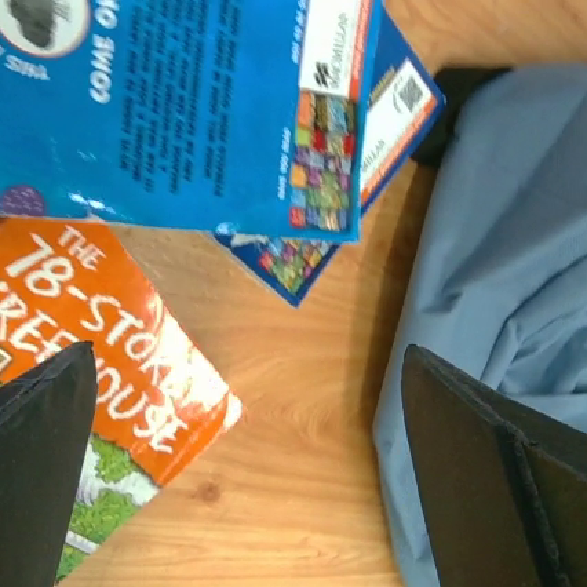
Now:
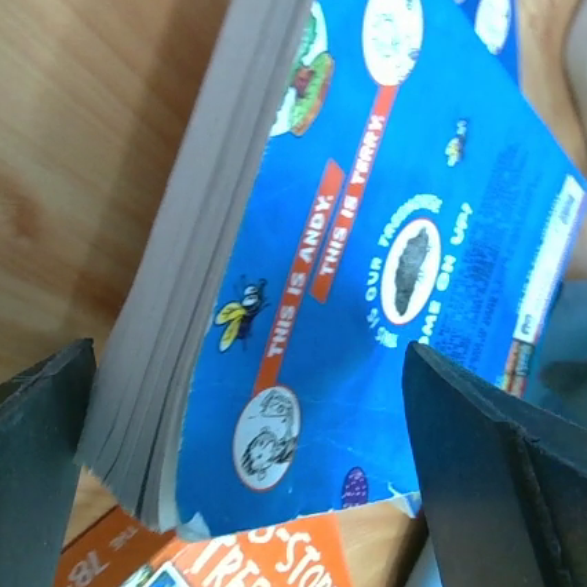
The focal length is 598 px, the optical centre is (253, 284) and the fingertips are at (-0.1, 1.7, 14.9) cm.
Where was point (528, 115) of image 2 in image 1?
out of view
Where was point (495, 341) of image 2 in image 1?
[258, 89]
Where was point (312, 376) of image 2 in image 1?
out of view
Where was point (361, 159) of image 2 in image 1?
out of view
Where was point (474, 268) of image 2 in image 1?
[165, 5]
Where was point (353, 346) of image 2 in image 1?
out of view
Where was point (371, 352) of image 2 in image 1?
[3, 79]
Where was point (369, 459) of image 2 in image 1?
[45, 182]
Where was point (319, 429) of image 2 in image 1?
out of view
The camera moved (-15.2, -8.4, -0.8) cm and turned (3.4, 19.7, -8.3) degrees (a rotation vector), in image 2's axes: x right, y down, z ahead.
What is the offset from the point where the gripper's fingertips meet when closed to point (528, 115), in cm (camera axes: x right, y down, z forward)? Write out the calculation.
Same point in image 1: out of view, so can't triangulate
Depth ≈ 18.8 cm
Right of the camera = (x - centre x) * depth / focal length = (528 - 253) * 18.8 / 598 = 8.6 cm
Down from the camera = (y - centre y) * depth / focal length = (115 - 284) * 18.8 / 598 = -5.3 cm
Offset = (right, down, depth) - fingertips = (8.6, -5.3, 18.8) - (-0.1, 1.7, 14.9) = (8.7, -7.0, 3.9) cm
Between the fingers? no
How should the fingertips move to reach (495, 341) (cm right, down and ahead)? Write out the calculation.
Same point in image 1: (258, 89)
Lens distortion: small
With the camera's turn undone = (258, 89) rotated by (-3.4, -19.7, 8.3) degrees = (75, 107)
Parallax in x = 75 - 495 = -420 px
Pixels from centre = 75 - 253 = -178 px
Depth = (focal length * move right - pixels from centre * move ahead) / parallax = (598 * (-15.2) - (-178) * (-0.8)) / (-420) = (-9089.6 - 142.4) / (-420) = -9232 / (-420) = 22.0 cm
Right of the camera = (x - centre x) * depth / focal length = (495 - 253) * 22.0 / 598 = 8.9 cm
Down from the camera = (y - centre y) * depth / focal length = (341 - 284) * 22.0 / 598 = 2.1 cm
Offset = (right, down, depth) - fingertips = (8.9, 2.1, 22.0) - (-0.1, 1.7, 14.9) = (9.0, 0.4, 7.1) cm
Between the fingers? no
